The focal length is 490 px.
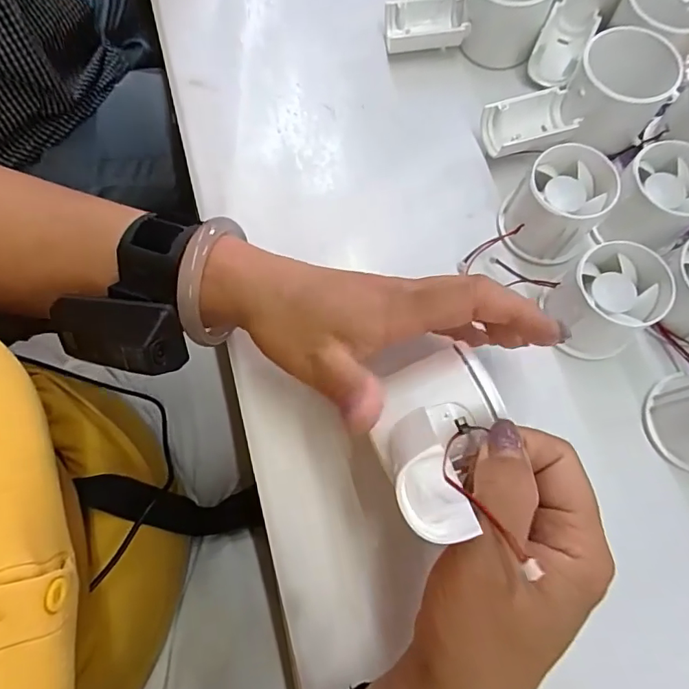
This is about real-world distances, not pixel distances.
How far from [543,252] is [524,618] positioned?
0.221 meters

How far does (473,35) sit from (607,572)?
356 mm

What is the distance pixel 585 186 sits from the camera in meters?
0.300

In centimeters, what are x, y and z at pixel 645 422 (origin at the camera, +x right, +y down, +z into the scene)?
(17.8, 4.6, 29.1)

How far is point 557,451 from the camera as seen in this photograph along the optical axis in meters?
0.193

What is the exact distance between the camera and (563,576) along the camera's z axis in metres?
0.171

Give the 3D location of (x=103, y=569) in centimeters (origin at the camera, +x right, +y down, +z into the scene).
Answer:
(-14.5, 13.5, 29.6)

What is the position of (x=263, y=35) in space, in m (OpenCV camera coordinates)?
(-0.062, -0.236, 0.375)

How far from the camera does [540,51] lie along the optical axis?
34.2 centimetres

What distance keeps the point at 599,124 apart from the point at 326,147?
0.184 metres

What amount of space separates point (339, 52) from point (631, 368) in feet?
0.998

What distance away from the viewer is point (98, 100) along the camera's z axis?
0.551m

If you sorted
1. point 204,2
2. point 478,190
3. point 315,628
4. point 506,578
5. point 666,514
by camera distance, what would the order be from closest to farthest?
point 506,578, point 315,628, point 666,514, point 478,190, point 204,2

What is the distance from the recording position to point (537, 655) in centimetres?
17.0

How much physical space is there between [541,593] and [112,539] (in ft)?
0.856

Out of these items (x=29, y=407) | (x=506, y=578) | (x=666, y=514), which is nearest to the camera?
(x=506, y=578)

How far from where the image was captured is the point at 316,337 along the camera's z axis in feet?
0.729

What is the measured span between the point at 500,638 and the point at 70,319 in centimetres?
23.6

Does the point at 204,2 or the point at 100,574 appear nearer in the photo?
the point at 100,574

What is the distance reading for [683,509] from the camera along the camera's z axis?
0.915ft

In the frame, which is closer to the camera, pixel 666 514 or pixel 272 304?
pixel 272 304

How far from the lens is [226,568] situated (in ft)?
1.347

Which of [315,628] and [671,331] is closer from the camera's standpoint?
[315,628]
